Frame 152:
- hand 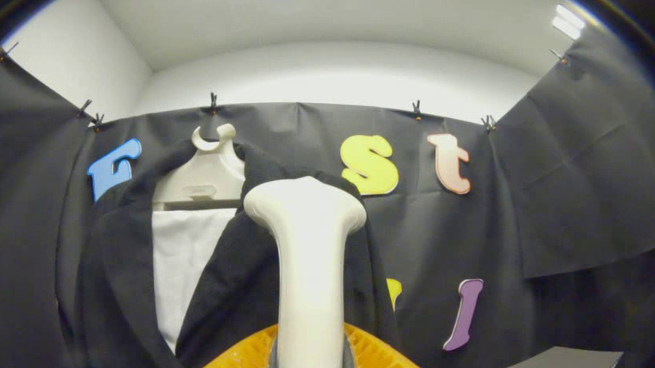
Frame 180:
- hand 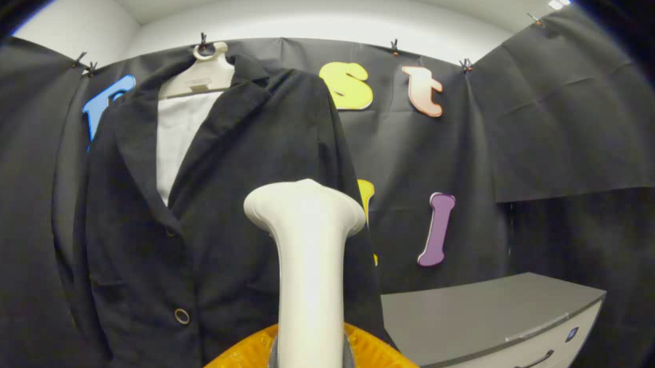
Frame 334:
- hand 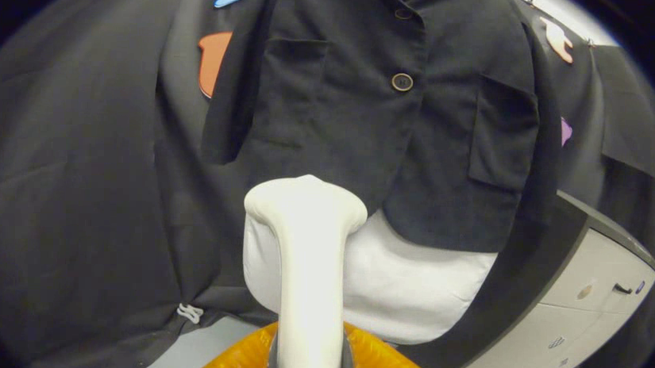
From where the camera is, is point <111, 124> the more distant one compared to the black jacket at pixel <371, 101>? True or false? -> True.
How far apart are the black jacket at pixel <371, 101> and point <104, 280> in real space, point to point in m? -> Around 1.045 metres.
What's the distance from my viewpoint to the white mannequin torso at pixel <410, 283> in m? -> Around 0.276 metres.
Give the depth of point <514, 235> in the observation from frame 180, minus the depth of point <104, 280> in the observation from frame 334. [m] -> 0.233 metres.
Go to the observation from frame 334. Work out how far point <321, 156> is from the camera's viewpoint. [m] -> Around 0.281 metres.
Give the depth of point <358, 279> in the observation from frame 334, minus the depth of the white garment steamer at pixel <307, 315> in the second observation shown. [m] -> 0.185 metres.
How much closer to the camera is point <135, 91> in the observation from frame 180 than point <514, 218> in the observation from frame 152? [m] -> 0.500 metres.
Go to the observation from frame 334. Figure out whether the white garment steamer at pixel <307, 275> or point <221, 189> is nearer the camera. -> The white garment steamer at pixel <307, 275>.
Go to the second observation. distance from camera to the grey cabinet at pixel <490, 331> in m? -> Around 0.267 metres.
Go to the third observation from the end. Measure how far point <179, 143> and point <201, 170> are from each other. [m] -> Around 0.079 metres.
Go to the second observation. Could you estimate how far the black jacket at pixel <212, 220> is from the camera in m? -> Around 0.280 metres.
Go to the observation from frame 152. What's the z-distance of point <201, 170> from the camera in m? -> Around 0.319 metres.
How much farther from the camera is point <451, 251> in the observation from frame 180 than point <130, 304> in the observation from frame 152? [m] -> 0.706 metres.
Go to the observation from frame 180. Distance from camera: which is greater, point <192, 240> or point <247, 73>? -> Point <247, 73>.
